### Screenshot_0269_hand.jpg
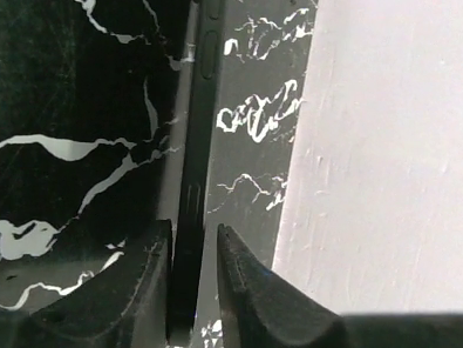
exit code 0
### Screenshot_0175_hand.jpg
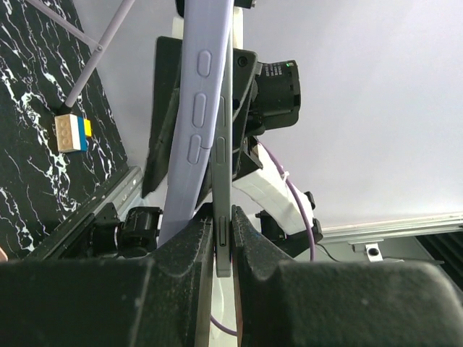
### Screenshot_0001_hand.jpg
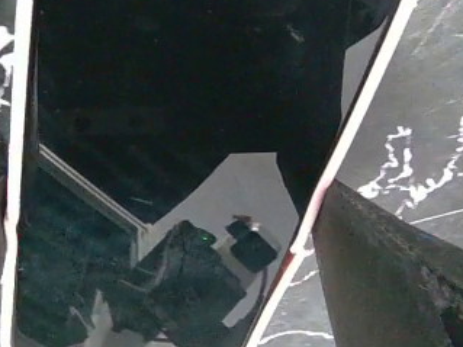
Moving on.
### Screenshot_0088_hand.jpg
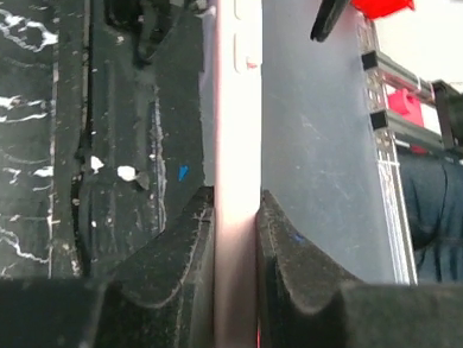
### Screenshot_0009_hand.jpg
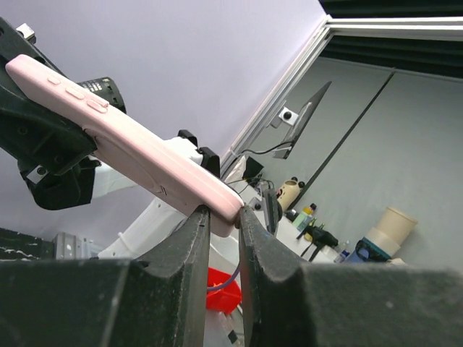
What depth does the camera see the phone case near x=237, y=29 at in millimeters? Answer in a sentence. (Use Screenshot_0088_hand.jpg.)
It's about 117mm away.
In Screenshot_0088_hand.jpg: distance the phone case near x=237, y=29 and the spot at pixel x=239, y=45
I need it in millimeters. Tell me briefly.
Around 4mm.
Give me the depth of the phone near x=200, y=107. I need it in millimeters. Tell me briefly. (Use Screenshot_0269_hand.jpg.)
Looks like 131mm.
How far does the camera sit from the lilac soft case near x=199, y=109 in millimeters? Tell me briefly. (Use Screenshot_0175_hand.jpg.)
Maybe 99mm.
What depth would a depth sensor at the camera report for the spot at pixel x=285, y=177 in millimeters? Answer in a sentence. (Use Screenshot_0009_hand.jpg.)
I'd estimate 3287mm.
